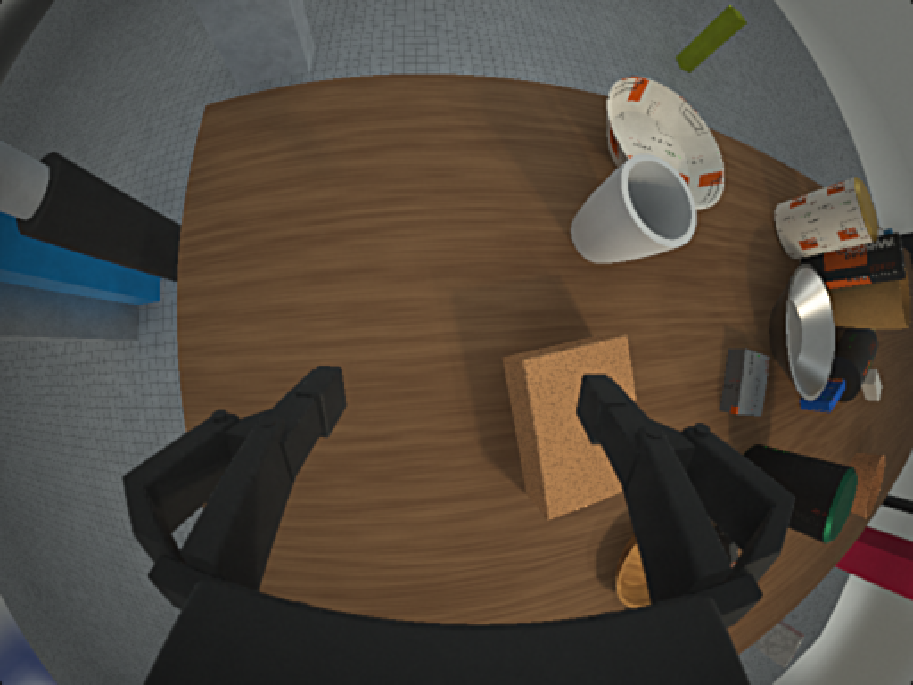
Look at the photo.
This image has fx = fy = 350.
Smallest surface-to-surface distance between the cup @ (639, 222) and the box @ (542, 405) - 4.6 centimetres
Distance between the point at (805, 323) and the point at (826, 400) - 9.1 centimetres
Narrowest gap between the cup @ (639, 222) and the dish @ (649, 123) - 1.8 centimetres
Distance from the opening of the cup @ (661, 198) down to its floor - 6.8 centimetres
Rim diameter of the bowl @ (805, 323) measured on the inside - 12.9 centimetres
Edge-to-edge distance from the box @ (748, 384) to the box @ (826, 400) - 12.7 centimetres
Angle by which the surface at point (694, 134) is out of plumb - 29 degrees
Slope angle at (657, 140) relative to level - 0 degrees
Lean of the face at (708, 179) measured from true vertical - 29 degrees
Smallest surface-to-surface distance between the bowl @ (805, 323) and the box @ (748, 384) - 1.6 centimetres
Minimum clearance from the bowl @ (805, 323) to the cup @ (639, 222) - 16.8 centimetres
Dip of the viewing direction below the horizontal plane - 82 degrees
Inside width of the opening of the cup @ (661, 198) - 4.6 centimetres
